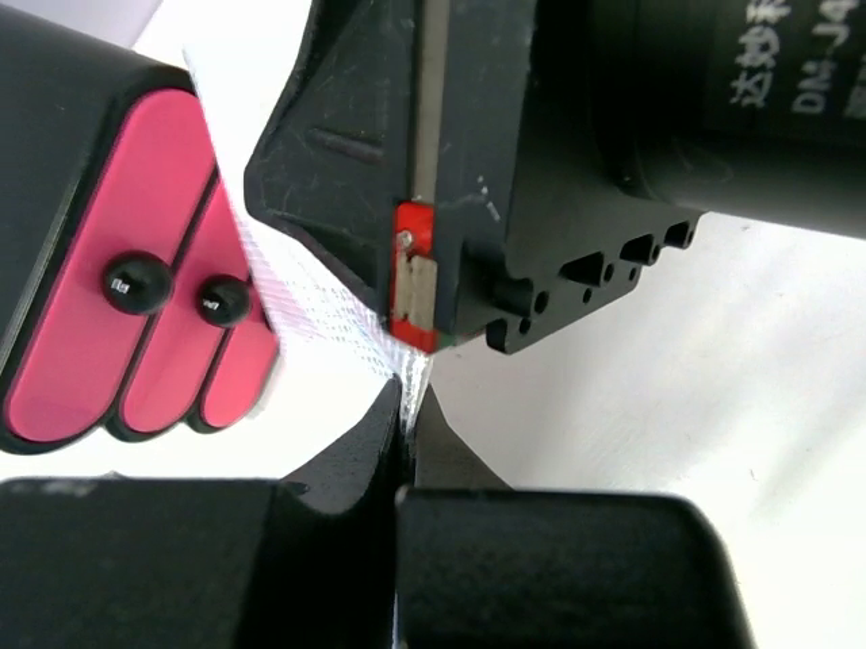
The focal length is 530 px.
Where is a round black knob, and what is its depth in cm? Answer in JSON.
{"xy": [137, 280], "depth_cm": 23.9}
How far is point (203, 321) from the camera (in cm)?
30.9
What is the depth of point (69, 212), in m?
0.22
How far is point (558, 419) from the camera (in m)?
0.32
